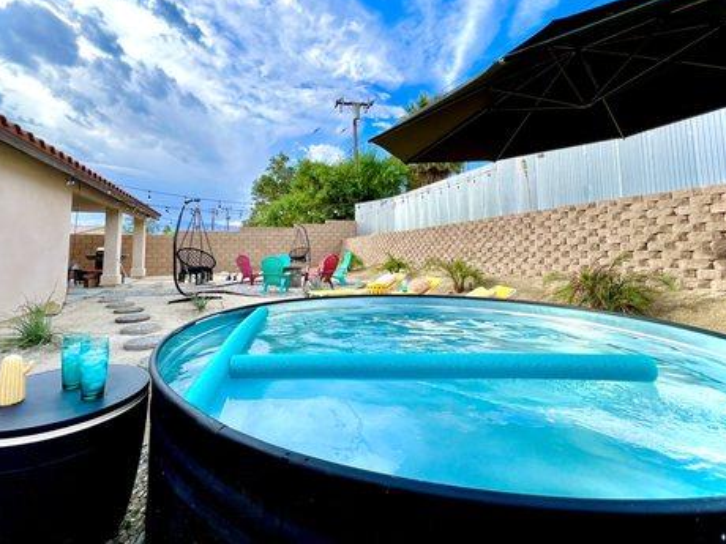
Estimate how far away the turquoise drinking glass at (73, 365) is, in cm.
141.6
